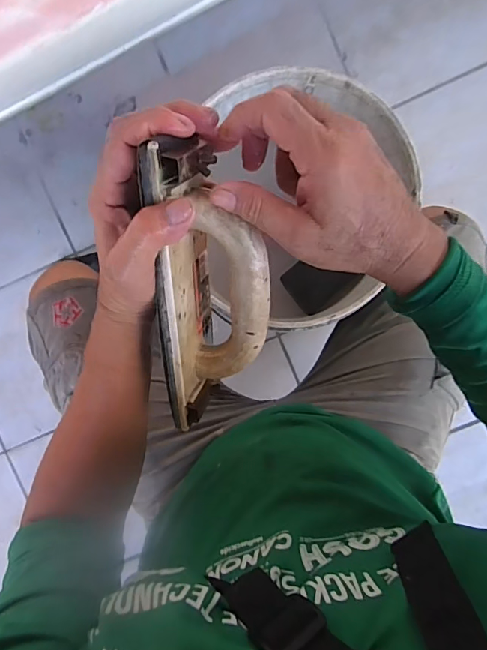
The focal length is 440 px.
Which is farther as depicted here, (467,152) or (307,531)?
(467,152)

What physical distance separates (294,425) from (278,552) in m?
0.19

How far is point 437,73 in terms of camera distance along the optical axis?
2.834ft

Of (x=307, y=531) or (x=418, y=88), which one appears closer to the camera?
(x=307, y=531)

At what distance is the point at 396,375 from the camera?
0.54 metres

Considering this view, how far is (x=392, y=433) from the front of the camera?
53.6 cm

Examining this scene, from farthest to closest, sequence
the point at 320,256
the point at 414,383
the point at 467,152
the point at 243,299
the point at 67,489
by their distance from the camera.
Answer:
the point at 467,152
the point at 414,383
the point at 67,489
the point at 243,299
the point at 320,256

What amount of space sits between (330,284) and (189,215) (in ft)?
1.33

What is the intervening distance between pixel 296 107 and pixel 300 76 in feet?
1.06

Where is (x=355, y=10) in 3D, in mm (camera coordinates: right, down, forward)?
(201, -563, 872)

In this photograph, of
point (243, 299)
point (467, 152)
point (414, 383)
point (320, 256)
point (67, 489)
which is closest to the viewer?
point (320, 256)

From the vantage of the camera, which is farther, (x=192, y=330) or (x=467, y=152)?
(x=467, y=152)

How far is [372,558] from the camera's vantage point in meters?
0.29

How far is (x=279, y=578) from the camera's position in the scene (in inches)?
11.28

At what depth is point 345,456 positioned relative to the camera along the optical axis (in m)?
0.43

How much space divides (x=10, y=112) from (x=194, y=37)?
439 millimetres

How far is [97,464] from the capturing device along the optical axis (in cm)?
38.0

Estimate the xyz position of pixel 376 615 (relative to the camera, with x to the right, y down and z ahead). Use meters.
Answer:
(0.074, 0.163, 0.236)

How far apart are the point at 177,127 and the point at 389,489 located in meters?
0.34

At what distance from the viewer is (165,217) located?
273mm

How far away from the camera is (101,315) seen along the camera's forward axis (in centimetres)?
34.7

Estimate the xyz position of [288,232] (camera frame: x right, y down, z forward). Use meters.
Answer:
(0.028, -0.057, 0.290)

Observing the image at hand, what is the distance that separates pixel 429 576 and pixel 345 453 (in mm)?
196
